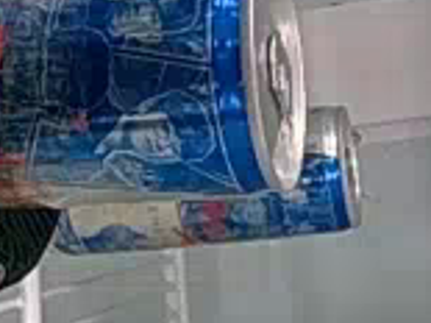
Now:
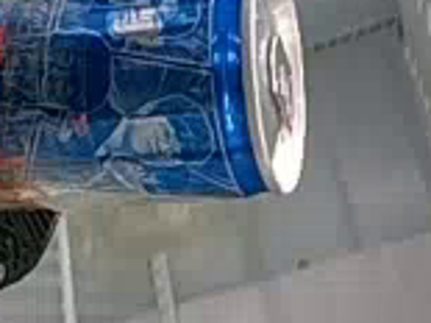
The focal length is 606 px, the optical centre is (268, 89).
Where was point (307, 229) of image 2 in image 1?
out of view
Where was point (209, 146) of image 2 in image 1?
moved
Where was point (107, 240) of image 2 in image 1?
out of view
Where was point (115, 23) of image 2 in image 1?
moved
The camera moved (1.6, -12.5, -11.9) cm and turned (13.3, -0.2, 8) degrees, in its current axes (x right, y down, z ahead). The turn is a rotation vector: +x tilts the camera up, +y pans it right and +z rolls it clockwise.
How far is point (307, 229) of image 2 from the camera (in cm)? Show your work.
In image 1: out of view, so can't triangulate
Depth by eye ≈ 56.1 cm
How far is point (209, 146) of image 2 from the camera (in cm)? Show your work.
In image 1: it moved, so can't triangulate
Depth by eye ≈ 11.2 cm
